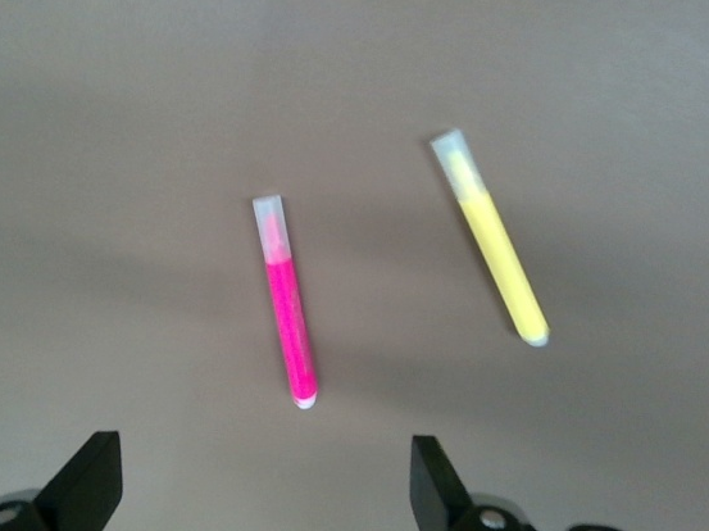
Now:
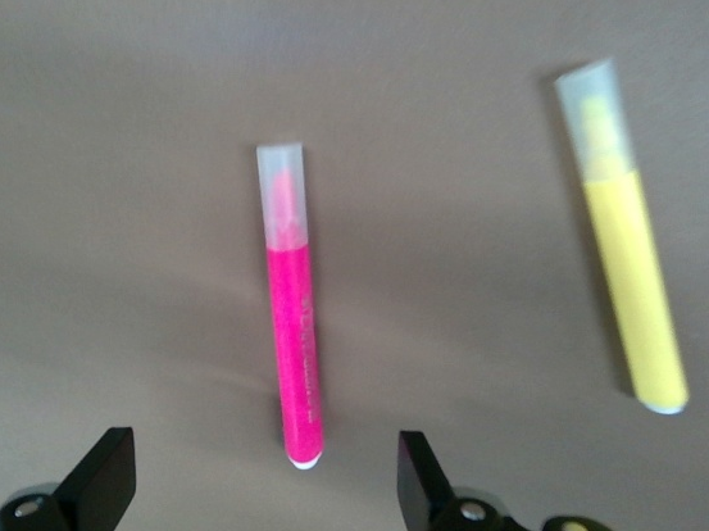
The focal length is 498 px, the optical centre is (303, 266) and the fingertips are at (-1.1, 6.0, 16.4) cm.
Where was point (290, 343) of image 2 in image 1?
[287, 323]
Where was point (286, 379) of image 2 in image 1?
[286, 347]
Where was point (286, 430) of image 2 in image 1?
[290, 381]
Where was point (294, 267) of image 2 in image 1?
[284, 273]
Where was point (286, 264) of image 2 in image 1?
[279, 272]
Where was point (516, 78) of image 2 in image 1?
[406, 143]
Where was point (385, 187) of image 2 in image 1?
[335, 216]
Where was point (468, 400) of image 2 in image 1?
[411, 347]
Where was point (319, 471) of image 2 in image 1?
[317, 409]
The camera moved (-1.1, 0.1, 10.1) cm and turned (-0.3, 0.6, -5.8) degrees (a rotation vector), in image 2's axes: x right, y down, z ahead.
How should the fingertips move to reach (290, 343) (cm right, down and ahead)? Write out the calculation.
Same point in image 1: (287, 323)
Lens distortion: small
Without the rotation = (287, 323) rotated by (0.3, -0.6, 5.8) degrees = (276, 318)
Disparity in y = 318 - 343 = -25 px
Pixels from centre = 318 - 266 = 52 px
Depth = (focal length * move down - pixels from centre * move ahead) / disparity = (498 * 0.1 - 52 * 10.1) / (-25) = (49.8 - 525.2) / (-25) = -475.4 / (-25) = 19.0 cm
Right of the camera = (x - centre x) * depth / focal length = (290 - 303) * 19.0 / 498 = -0.5 cm
Down from the camera = (y - centre y) * depth / focal length = (343 - 266) * 19.0 / 498 = 2.9 cm
From the fingertips = (right, down, depth) - fingertips = (-0.5, 2.9, 19.0) - (-1.1, 6.0, 16.4) = (0.6, -3.1, 2.6) cm
If I closed now, would that point be between the fingertips? no
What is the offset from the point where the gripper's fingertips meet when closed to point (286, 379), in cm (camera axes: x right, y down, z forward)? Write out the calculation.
Same point in image 1: (286, 347)
Lens distortion: small
Without the rotation = (286, 347) rotated by (0.3, -0.6, 5.8) degrees = (273, 342)
Disparity in y = 342 - 379 = -37 px
Pixels from centre = 342 - 266 = 76 px
Depth = (focal length * move down - pixels from centre * move ahead) / disparity = (498 * 0.1 - 76 * 10.1) / (-37) = (49.8 - 767.6) / (-37) = -717.8 / (-37) = 19.4 cm
Right of the camera = (x - centre x) * depth / focal length = (286 - 303) * 19.4 / 498 = -0.7 cm
Down from the camera = (y - centre y) * depth / focal length = (379 - 266) * 19.4 / 498 = 4.4 cm
From the fingertips = (right, down, depth) - fingertips = (-0.7, 4.4, 19.4) - (-1.1, 6.0, 16.4) = (0.4, -1.6, 3.0) cm
If I closed now, would that point be between the fingertips? no
